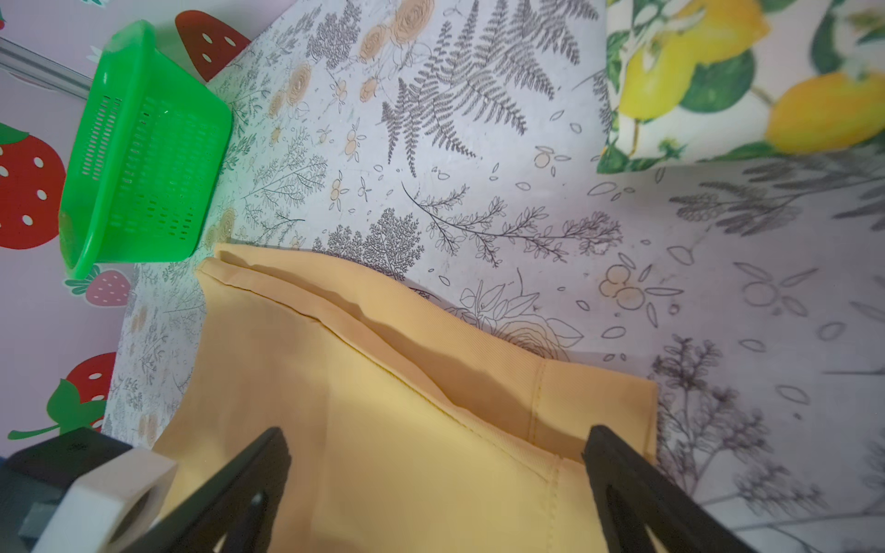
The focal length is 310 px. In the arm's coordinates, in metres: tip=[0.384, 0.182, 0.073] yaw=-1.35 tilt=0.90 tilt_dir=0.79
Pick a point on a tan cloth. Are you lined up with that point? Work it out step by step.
Tan cloth: at (434, 427)
Where the gripper would land, going straight down: (509, 420)
Gap right in the image ≈ -0.035 m
Gap up in the image ≈ -0.006 m
Image right, in the arm's axes = (cos(yaw), sin(yaw)) = (cos(-1.35), sin(-1.35)) = (0.219, -0.976)
Image up, in the arm's axes = (-sin(yaw), cos(yaw)) = (0.976, 0.219)
Move = gap right · image right + gap up · image up = -0.035 · (0.219, -0.976) + (-0.006) · (0.976, 0.219) = (-0.014, 0.033) m
Goal = tip + move = (0.384, 0.182) + (-0.014, 0.033) = (0.370, 0.215) m
Length of the move = √((-0.014)² + 0.033²) = 0.036 m
Lined up (within 0.02 m)? 0.036 ≥ 0.02, so no
